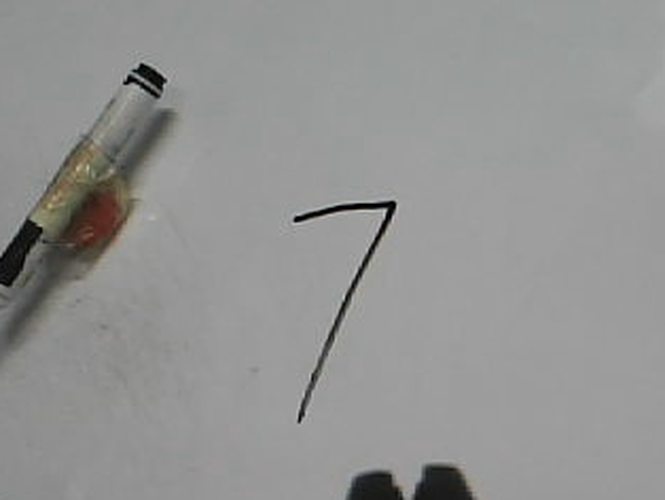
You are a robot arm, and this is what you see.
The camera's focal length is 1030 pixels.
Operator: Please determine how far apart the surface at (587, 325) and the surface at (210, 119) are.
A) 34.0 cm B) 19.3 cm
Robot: B) 19.3 cm
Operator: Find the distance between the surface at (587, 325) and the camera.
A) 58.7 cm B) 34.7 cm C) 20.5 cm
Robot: B) 34.7 cm
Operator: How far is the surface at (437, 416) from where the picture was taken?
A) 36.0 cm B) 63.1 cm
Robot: A) 36.0 cm
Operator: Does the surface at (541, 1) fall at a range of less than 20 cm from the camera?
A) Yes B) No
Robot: B) No
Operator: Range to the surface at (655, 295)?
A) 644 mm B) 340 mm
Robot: B) 340 mm
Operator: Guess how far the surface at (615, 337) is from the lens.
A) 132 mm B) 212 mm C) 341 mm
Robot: C) 341 mm
